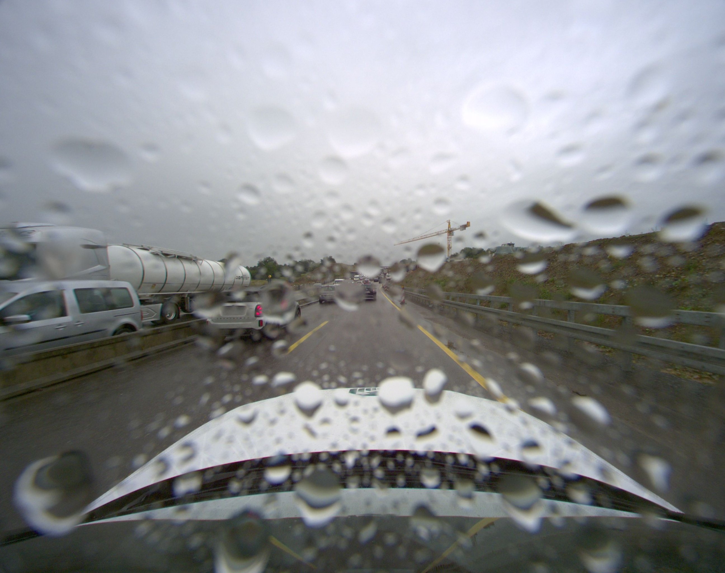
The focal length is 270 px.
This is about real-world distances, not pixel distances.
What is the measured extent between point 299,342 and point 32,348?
4909 mm

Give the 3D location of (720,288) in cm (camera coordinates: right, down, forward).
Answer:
(1118, 12, 860)

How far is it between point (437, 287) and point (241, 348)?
1245 inches

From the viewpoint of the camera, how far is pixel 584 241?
19457mm

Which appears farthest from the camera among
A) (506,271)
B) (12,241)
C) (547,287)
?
(506,271)

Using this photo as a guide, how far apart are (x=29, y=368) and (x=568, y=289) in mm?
18357

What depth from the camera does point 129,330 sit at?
680 cm

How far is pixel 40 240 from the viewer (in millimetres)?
7978

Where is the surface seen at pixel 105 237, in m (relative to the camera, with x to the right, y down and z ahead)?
(-9.09, -1.62, 9.41)

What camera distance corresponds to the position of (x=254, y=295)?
22.6ft

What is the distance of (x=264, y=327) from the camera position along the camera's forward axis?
7009 mm

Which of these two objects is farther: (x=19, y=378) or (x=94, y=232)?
(x=94, y=232)

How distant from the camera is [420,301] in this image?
24.8 meters

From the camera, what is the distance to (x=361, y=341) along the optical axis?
24.6 feet

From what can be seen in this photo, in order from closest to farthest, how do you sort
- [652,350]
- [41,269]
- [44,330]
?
1. [652,350]
2. [44,330]
3. [41,269]

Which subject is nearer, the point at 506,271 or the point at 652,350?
the point at 652,350

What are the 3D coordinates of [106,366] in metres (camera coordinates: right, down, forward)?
(-5.09, 1.56, 5.30)

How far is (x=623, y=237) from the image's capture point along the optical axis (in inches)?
621

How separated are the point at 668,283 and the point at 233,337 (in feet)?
49.7

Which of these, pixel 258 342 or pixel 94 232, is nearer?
pixel 258 342

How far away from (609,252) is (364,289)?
695 inches

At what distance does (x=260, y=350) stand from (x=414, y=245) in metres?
17.0

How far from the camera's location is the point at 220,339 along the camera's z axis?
22.1 feet
